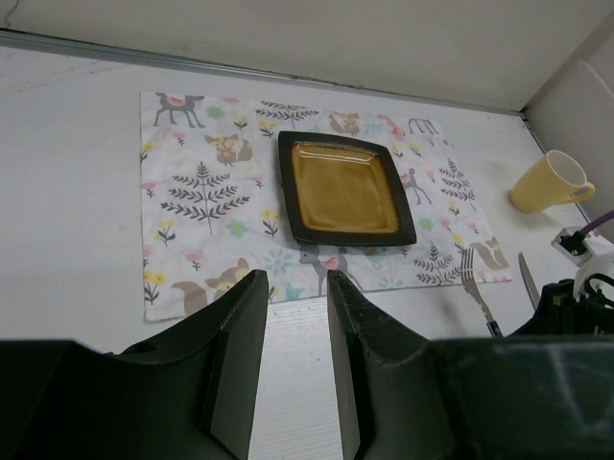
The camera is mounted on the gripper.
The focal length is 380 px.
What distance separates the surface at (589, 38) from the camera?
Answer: 79.9 cm
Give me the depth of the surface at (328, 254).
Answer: 51.6 cm
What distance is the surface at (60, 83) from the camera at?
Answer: 52.6 cm
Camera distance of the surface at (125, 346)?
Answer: 38.0 cm
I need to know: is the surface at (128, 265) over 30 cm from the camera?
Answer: Yes
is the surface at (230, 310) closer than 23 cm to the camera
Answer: Yes
